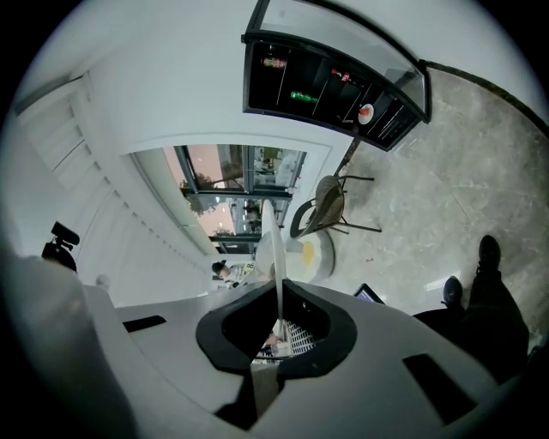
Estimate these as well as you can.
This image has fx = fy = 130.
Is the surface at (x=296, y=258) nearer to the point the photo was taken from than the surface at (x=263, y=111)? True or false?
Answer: False
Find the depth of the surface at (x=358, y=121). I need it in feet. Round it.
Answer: 2 ft
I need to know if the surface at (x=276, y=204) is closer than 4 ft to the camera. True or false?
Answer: False
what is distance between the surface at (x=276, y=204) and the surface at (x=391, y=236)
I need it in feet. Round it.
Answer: 6 ft
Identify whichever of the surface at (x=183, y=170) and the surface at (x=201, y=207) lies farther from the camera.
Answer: The surface at (x=201, y=207)
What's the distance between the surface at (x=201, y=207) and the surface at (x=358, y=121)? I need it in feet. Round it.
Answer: 8 ft
